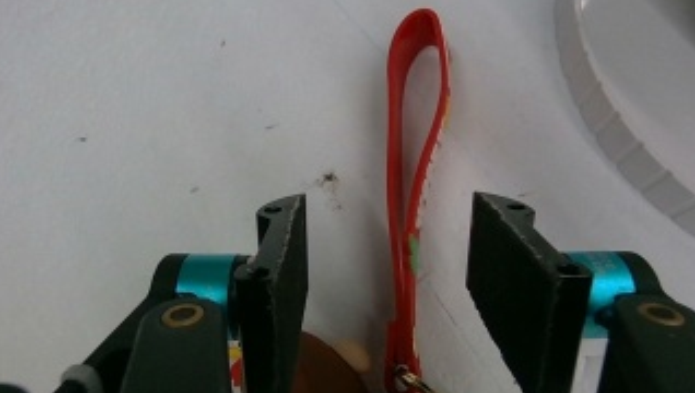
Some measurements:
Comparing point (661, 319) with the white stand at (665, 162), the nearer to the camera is point (661, 319).
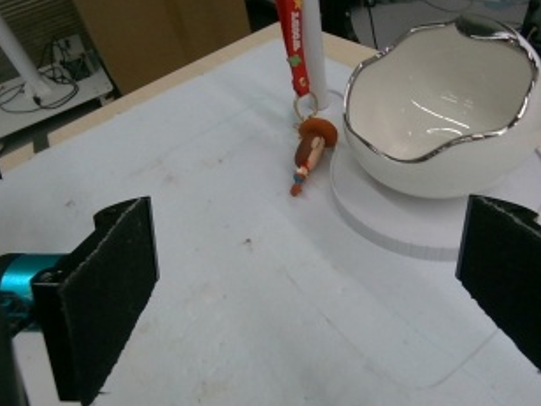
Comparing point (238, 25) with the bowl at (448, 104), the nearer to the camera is the bowl at (448, 104).
